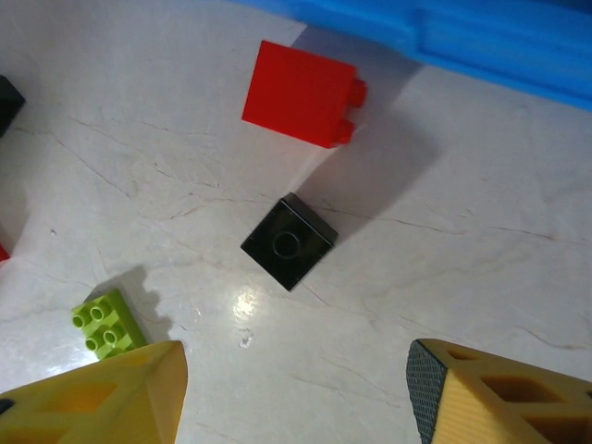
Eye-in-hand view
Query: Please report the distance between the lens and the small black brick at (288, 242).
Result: The distance from the camera to the small black brick at (288, 242) is 16.4 cm.
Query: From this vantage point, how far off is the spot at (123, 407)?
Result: The z-distance from the camera to the spot at (123, 407) is 6.1 cm.
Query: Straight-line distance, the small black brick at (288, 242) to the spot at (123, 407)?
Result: Between the small black brick at (288, 242) and the spot at (123, 407), the distance is 10.9 cm.
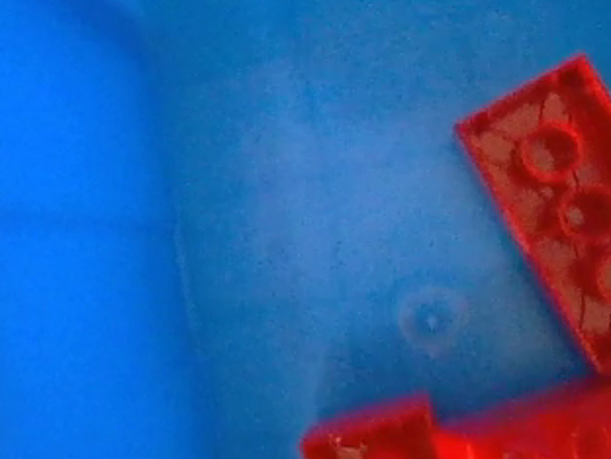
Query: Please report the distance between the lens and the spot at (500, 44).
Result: The distance from the camera to the spot at (500, 44) is 20.0 cm.
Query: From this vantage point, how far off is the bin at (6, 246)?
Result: The z-distance from the camera to the bin at (6, 246) is 12.4 cm.
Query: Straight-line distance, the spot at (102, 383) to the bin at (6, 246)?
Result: Between the spot at (102, 383) and the bin at (6, 246), the distance is 3.8 cm.
